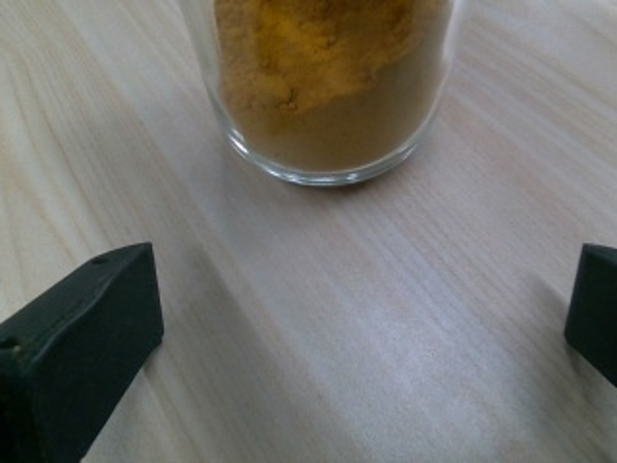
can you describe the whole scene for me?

a clear glass container partly filled with orange-brown powder sits at the top of the view, with its upper part cut off. it's on a light wood-grain surface that is otherwise bare. two dark gripper fingers reach in from the left and right edges, spread apart with nothing between them.

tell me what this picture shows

a clear glass container of orange-brown powder stands on a pale wood-grain surface, with two dark gripper fingers at the sides of the view.

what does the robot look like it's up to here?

it seems to be lining up its open gripper with a glass container, maybe to pick it up.

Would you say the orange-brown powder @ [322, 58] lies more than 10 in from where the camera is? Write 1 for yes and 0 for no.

0

